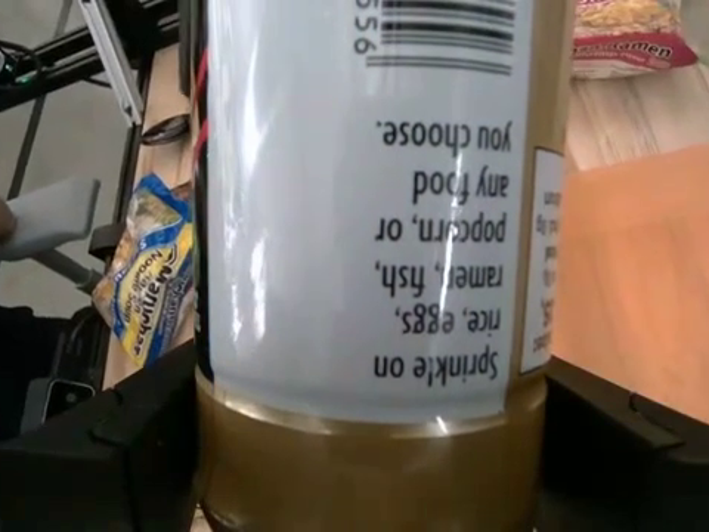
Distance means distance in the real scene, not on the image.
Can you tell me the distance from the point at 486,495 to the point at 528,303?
2.6 cm

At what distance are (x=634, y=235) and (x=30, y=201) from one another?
2.412 feet

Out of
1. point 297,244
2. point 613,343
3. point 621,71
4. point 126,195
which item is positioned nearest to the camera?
point 297,244

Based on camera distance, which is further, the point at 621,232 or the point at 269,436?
the point at 621,232

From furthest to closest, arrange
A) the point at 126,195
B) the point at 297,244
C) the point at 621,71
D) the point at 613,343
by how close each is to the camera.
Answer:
1. the point at 126,195
2. the point at 621,71
3. the point at 613,343
4. the point at 297,244

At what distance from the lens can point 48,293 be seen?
5.266 ft

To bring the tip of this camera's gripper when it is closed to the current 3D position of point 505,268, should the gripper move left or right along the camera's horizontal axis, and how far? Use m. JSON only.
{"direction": "right", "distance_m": 0.020}

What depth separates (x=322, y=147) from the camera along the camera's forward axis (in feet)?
0.192

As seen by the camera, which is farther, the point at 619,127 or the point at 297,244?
the point at 619,127

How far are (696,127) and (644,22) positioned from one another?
7.7 centimetres

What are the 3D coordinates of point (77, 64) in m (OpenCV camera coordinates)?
(-0.367, -0.267, 0.602)

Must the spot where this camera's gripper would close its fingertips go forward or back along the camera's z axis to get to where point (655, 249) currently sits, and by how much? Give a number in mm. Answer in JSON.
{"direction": "forward", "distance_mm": 208}

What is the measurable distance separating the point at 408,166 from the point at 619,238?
313 millimetres

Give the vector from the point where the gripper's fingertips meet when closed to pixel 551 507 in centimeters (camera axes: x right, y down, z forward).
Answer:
(3.3, 2.1, -2.7)

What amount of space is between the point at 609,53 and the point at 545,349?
341 millimetres

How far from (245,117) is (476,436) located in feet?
0.166

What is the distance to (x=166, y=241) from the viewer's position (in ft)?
1.206

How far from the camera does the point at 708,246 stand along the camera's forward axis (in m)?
0.310

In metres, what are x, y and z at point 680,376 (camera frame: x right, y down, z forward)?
(0.183, 0.062, 0.289)

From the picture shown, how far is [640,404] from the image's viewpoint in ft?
0.248

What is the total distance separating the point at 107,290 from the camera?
39.5cm

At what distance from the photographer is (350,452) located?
6.0 centimetres

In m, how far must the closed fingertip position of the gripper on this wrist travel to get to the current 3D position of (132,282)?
0.310

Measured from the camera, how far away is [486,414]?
6.5cm

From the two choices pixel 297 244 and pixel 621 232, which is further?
pixel 621 232

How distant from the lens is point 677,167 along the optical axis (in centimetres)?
33.3

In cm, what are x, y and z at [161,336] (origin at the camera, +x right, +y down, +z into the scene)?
(-15.2, 5.5, 36.7)
